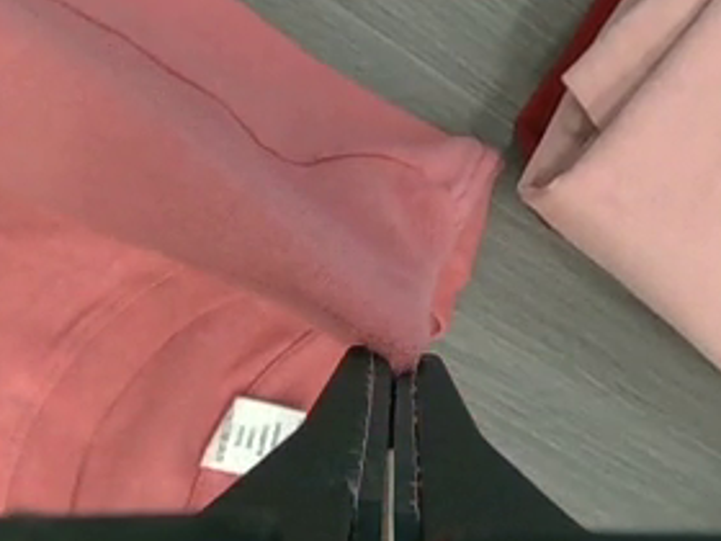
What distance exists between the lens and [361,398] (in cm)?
11.9

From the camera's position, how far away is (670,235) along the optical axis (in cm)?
33.7

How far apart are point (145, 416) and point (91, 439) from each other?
0.061ft

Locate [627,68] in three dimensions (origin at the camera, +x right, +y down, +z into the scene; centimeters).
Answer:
(9.1, -6.9, 34.0)

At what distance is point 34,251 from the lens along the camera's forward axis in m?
0.332

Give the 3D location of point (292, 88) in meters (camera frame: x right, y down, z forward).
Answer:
(-0.022, -0.060, 0.335)

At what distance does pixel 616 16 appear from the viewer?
352 mm

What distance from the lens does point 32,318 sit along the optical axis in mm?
333

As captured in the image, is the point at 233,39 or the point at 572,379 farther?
the point at 572,379

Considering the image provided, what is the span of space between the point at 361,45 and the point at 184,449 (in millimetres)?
157

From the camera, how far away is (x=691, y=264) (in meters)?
0.341

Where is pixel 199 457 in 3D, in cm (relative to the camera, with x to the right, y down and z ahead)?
(-5.5, 6.4, 34.9)

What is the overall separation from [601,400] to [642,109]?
13.5cm

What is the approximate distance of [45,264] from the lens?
1.094 ft

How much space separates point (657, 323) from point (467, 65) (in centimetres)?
13.6

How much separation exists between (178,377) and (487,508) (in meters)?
0.272

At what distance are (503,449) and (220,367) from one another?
120mm

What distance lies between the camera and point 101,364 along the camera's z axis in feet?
1.117

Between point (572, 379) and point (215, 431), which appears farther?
point (572, 379)

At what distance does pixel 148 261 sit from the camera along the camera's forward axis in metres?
0.342
